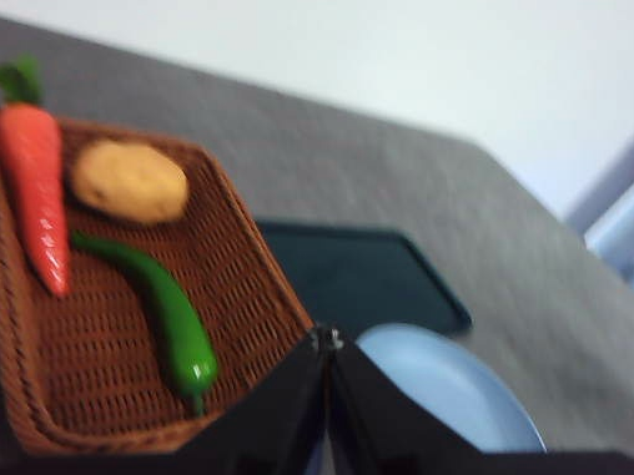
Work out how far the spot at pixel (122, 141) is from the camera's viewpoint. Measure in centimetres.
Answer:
47.6 centimetres
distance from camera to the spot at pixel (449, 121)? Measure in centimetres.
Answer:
113.8 centimetres
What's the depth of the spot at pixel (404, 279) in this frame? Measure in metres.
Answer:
0.630 metres
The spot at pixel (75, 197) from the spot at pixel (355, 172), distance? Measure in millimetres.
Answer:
417 millimetres
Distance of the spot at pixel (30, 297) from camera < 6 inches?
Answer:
nope
